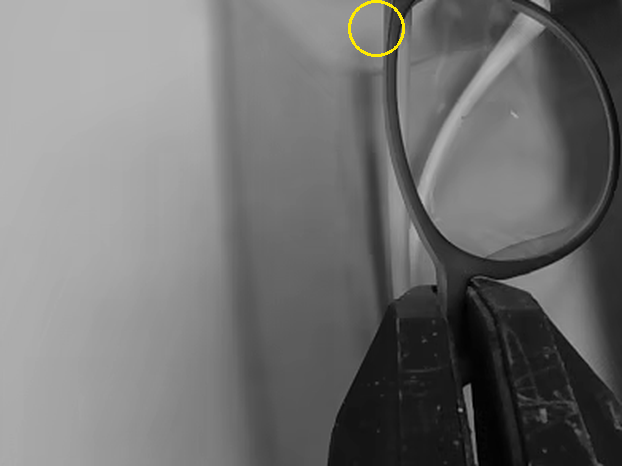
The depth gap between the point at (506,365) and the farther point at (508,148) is 2.1 inches.
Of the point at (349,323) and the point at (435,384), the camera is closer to the point at (435,384).
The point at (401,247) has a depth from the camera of 4.6 inches.
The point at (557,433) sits 2.4 inches from the camera.
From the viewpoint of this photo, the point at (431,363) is 2.9 inches away.
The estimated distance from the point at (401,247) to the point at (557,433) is 2.3 inches.
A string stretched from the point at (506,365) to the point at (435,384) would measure 0.3 inches.
